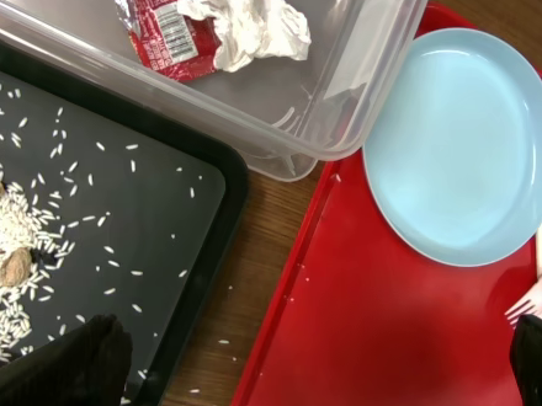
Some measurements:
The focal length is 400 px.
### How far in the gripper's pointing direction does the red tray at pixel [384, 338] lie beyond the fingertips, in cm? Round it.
Roughly 16 cm.

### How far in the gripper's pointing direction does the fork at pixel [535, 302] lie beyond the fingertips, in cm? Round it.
Roughly 19 cm.

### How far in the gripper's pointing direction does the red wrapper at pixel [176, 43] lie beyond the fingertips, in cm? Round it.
Roughly 19 cm.

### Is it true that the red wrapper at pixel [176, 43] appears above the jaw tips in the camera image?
Yes.

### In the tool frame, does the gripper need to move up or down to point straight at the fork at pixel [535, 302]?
Down.

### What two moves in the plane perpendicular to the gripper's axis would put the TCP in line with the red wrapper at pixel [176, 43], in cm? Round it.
9 cm left and 5 cm up.

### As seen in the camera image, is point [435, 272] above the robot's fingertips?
Yes.

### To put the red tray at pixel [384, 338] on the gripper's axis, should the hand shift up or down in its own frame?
Down.

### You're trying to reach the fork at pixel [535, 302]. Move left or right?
Right.

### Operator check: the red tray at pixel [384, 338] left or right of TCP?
Right.

